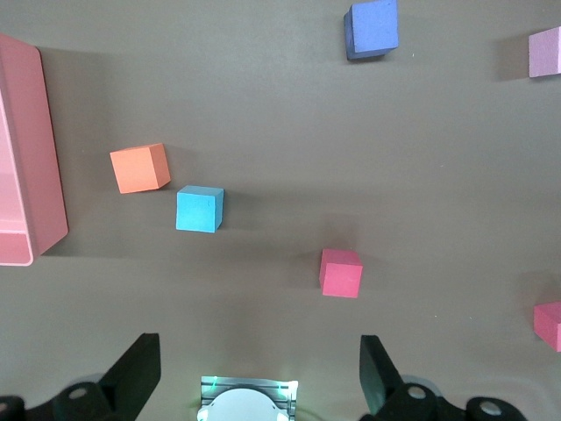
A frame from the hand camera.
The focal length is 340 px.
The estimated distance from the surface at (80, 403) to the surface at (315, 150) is 49.4 cm.
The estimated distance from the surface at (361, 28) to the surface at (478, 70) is 20.9 cm.
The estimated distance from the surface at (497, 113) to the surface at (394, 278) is 32.1 cm.
